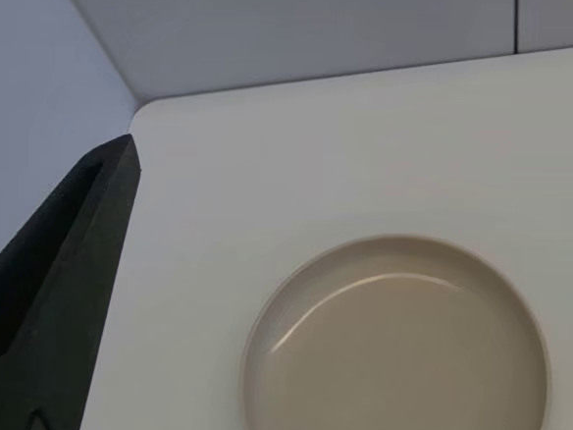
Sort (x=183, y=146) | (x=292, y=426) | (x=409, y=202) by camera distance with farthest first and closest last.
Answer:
(x=183, y=146) → (x=409, y=202) → (x=292, y=426)

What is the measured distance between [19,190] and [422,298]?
1.173 ft

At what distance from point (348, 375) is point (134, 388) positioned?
0.566 ft

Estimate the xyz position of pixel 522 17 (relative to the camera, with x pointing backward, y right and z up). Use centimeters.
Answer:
(-57.5, 22.4, 18.7)

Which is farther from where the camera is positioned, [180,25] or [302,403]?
[180,25]

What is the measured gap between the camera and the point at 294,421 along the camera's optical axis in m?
0.456

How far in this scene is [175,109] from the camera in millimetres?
701

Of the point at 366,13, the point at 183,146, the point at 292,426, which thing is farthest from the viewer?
the point at 183,146

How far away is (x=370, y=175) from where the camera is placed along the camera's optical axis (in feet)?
1.882

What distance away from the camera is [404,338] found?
0.469 m

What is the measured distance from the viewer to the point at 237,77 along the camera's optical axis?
0.678 m

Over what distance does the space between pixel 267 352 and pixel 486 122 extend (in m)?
0.289

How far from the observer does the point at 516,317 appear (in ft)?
1.438

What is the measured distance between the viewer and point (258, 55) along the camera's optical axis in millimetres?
652

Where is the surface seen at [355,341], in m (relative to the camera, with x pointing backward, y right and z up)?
(-0.478, 0.053, -0.094)

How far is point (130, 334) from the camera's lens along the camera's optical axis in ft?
1.790

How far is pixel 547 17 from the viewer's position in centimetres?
57.2

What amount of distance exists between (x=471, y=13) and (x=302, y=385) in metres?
0.371

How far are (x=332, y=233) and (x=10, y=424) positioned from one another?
0.481 meters

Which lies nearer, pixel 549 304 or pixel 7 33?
pixel 549 304

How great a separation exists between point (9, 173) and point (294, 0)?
299mm

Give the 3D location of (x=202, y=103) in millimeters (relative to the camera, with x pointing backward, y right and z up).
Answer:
(-693, -90, 122)

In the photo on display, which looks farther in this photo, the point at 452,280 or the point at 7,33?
the point at 7,33
